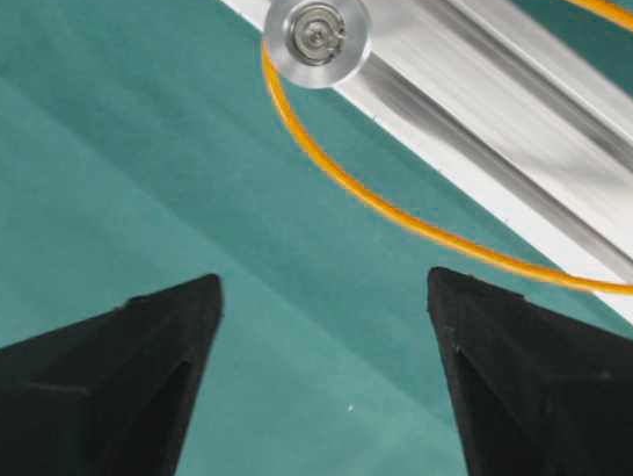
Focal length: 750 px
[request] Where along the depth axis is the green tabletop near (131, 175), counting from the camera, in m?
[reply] About 0.317m from the camera.
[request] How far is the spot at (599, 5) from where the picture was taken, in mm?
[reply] Its depth is about 212mm.
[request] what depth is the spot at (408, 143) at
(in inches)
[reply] 10.5in from the camera.
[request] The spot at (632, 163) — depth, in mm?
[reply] That's 256mm.
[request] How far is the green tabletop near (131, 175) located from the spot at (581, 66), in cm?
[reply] Straight line: 18.1cm.
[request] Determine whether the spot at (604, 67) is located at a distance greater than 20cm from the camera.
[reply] Yes.
